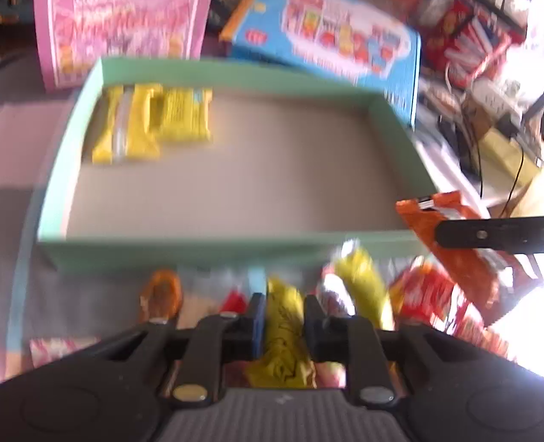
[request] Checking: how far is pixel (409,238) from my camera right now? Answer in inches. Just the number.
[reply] 10.8
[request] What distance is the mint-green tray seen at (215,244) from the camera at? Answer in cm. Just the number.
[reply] 21.8
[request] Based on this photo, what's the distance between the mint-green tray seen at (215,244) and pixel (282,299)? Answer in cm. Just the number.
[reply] 9.8
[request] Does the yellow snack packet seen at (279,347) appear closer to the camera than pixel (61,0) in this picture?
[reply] Yep
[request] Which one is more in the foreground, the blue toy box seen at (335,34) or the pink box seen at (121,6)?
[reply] pink box
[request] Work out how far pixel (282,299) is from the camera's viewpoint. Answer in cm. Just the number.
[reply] 13.2
